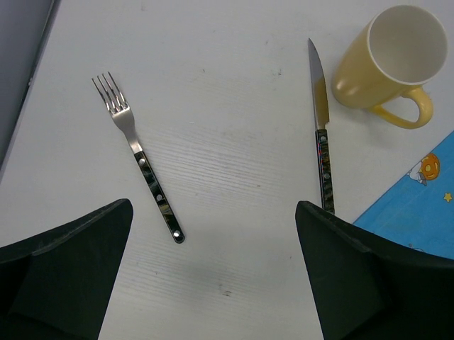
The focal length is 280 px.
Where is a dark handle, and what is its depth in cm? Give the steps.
Position in the image: (140, 159)
Edge pixels: (138, 152), (181, 242)
Size in pixels = sqrt((181 - 138)^2 + (242 - 152)^2) = 100 px
True size ≈ 11.5 cm
Distance from the camera = focal length * true size / size in pixels = 280 * 11.5 / 100 = 32.2 cm
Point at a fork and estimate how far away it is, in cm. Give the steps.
Position in the image: (114, 99)
Edge pixels: (101, 75), (184, 237)
Size in pixels = sqrt((184 - 101)^2 + (237 - 75)^2) = 182 px
True size ≈ 22.1 cm
Distance from the camera = focal length * true size / size in pixels = 280 * 22.1 / 182 = 34.0 cm
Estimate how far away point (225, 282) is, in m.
0.32
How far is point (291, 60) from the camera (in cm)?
35.2
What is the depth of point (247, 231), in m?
0.33
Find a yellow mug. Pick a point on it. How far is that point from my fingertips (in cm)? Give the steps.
Where the fingertips would meet: at (214, 206), depth ≈ 14.9 cm
Yellow mug: at (398, 53), depth ≈ 27.8 cm
Forward = object depth - fingertip depth = 27.8 - 14.9 = 12.9 cm
Right of the fingertips ≈ 18.2 cm
Down from the fingertips ≈ -14.0 cm
Straight-line distance = sqrt(forward^2 + right^2 + down^2) = sqrt(12.9^2 + 18.2^2 + (-14.0)^2) = 26.3 cm
